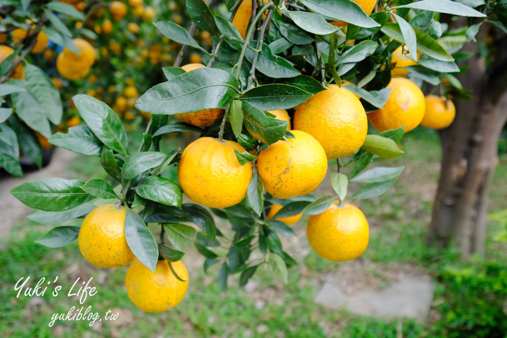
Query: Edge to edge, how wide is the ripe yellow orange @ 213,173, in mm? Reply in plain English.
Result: My estimate is 69 millimeters.
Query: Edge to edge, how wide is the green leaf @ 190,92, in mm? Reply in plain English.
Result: My estimate is 34 millimeters.
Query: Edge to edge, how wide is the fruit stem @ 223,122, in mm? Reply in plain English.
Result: My estimate is 3 millimeters.
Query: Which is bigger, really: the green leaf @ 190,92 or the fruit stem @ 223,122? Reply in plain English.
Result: The green leaf is larger.
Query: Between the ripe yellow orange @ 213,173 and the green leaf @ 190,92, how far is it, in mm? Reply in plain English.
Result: I get 78 millimeters.
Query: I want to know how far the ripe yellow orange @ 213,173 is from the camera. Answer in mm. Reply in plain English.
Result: About 469 millimeters from the camera.
